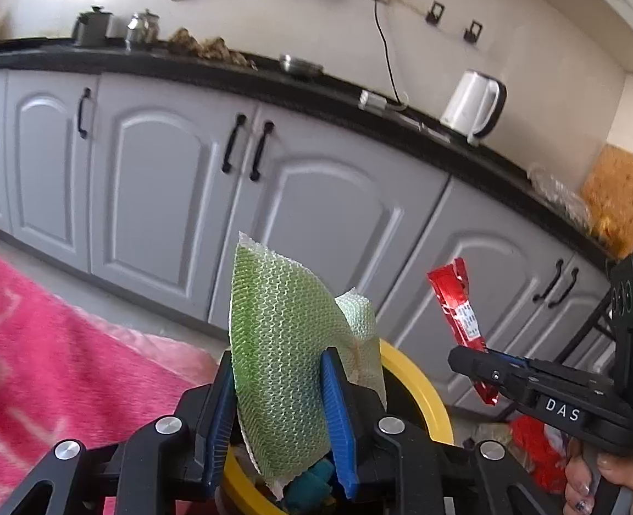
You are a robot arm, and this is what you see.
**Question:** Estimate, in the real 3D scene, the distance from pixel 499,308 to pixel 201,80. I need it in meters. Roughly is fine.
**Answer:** 0.84 meters

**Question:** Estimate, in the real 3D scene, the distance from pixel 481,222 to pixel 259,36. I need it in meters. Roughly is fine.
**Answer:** 0.93 meters

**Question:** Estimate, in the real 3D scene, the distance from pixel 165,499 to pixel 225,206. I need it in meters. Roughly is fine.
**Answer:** 0.70 meters

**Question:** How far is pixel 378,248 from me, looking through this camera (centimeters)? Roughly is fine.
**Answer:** 72 centimeters

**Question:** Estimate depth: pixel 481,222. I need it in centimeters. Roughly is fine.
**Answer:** 65 centimeters

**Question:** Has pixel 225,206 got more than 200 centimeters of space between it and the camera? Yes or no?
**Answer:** no

